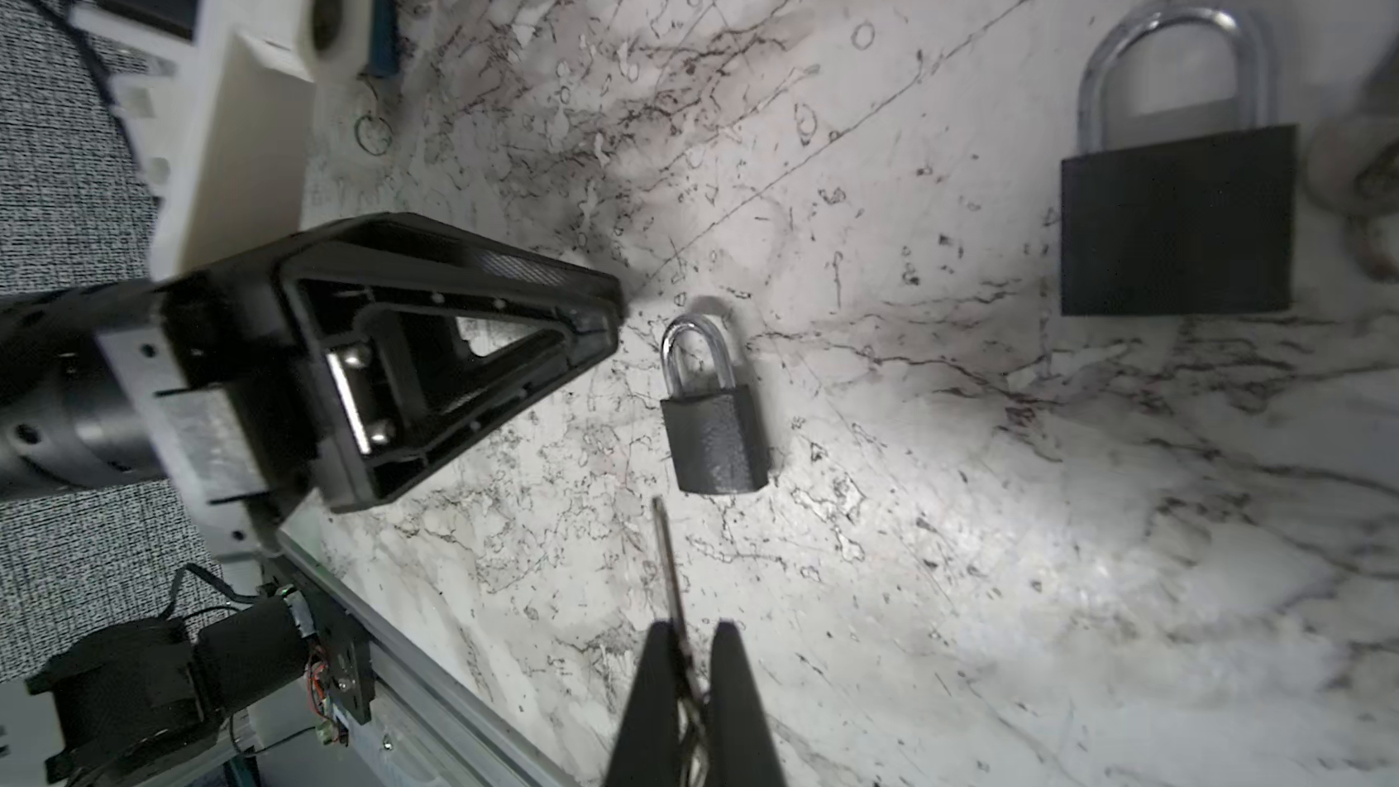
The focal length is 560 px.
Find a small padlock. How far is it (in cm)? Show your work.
Position in the image: (1176, 240)
Endpoints: (1178, 4), (1178, 314)
Size in pixels = 314 - 4 = 310 px
Real size: about 5.0 cm
Depth = focal length * real size / size in pixels = 560 * 5.0 / 310 = 9.0 cm
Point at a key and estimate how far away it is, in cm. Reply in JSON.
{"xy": [1358, 178], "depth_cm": 8.7}
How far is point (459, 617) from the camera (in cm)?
29.9
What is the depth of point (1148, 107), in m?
0.10
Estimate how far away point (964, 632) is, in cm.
13.7
